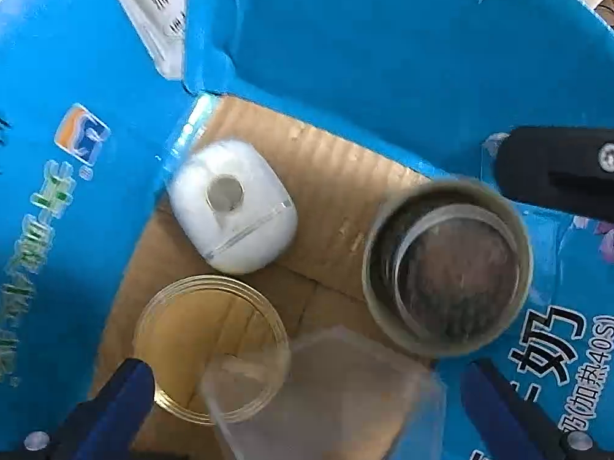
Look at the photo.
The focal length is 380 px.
State whether the blue carton seen at <364, 18> lies to the right or left of the white case seen at <236, 207> as seen in the image. right
Which way does the blue carton seen at <364, 18> have to go in the picture to reach the white case seen at <236, 207>? Up or down? down
Would the white case seen at <236, 207> be too wide to fit between fingers spread 9 centimetres apart? no
